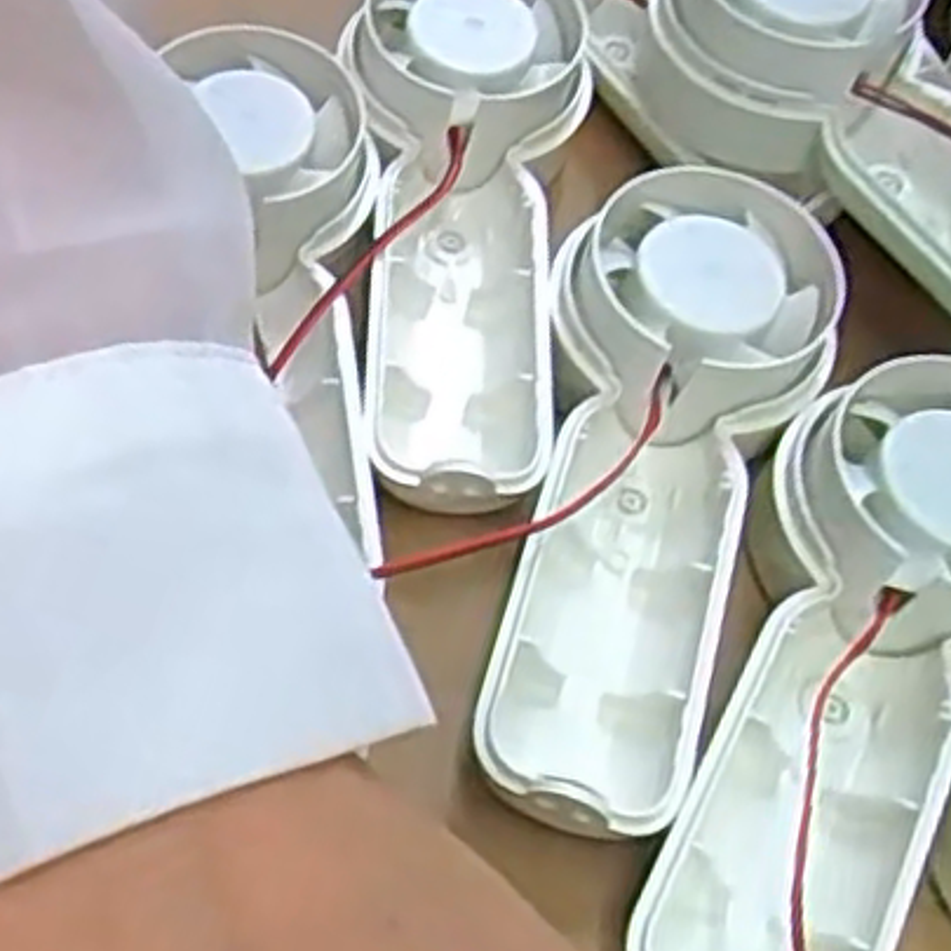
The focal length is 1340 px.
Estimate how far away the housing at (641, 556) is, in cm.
21.0
